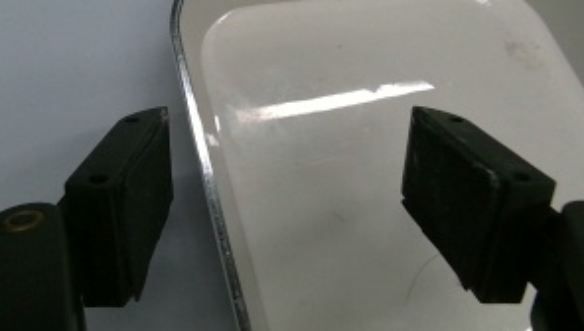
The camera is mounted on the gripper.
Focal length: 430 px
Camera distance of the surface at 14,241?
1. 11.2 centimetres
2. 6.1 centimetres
2. 6.1 centimetres
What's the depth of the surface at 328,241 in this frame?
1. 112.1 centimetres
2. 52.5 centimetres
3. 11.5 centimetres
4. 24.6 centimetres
3. 11.5 centimetres
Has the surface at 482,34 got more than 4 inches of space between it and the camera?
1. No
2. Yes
2. Yes
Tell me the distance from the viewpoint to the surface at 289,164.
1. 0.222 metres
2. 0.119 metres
2. 0.119 metres
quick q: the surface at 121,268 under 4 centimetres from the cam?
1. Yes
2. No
2. No
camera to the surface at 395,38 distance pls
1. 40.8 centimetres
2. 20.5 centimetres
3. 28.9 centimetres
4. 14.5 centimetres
4. 14.5 centimetres
